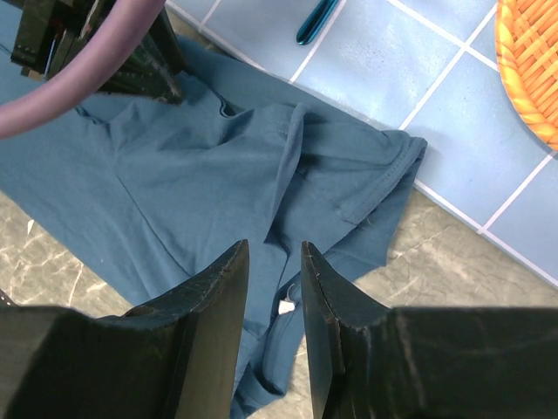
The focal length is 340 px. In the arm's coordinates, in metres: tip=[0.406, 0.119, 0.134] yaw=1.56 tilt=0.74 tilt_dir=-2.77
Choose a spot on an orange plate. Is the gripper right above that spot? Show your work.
Orange plate: pixel (526, 22)
Going straight down, the gripper lands at: (323, 209)
Offset right in the picture ≈ 0.109 m
Offset up in the picture ≈ 0.109 m
Picture right, in the arm's axes = (cos(yaw), sin(yaw)) = (cos(1.56), sin(1.56)) = (0.011, 1.000)
Picture up, in the arm's axes = (-sin(yaw), cos(yaw)) = (-1.000, 0.011)
Move = offset right · picture right + offset up · picture up = 0.109 · (0.011, 1.000) + 0.109 · (-1.000, 0.011) = (-0.108, 0.110) m
New position = tip + move = (0.406, 0.119) + (-0.108, 0.110) = (0.298, 0.229) m
Distance to move = √((-0.108)² + 0.110²) = 0.154 m
Lined up (within 0.02 m)? 0.154 ≥ 0.02, so no
